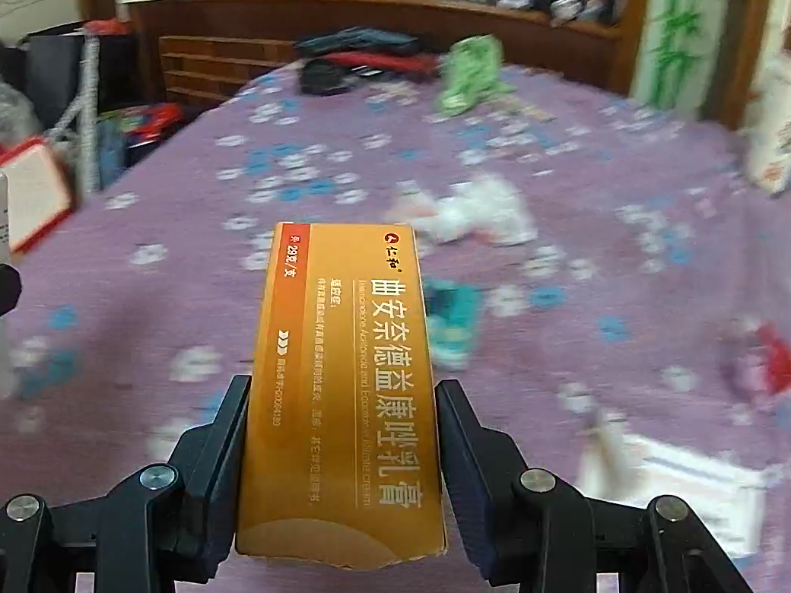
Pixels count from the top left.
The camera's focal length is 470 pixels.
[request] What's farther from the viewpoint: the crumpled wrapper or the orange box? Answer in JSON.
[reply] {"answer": "crumpled wrapper"}
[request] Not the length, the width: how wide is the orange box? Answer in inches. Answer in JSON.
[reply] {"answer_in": 1.7}
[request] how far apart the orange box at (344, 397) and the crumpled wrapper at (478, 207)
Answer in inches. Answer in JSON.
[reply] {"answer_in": 9.1}
